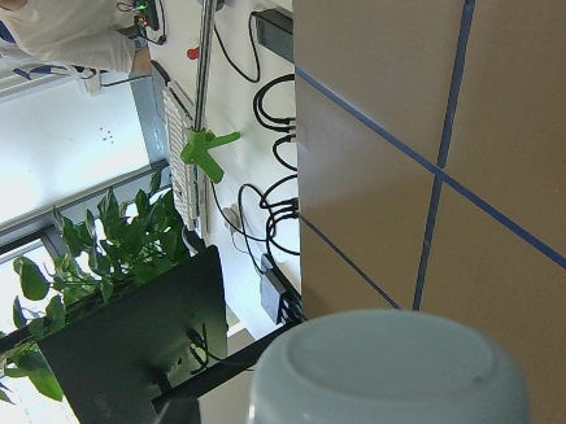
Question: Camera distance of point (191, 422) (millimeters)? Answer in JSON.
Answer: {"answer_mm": 140}

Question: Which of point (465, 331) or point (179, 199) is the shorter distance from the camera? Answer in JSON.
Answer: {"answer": "point (465, 331)"}

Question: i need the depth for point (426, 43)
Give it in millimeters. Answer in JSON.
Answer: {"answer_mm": 503}

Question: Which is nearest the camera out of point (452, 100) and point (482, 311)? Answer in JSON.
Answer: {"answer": "point (452, 100)"}

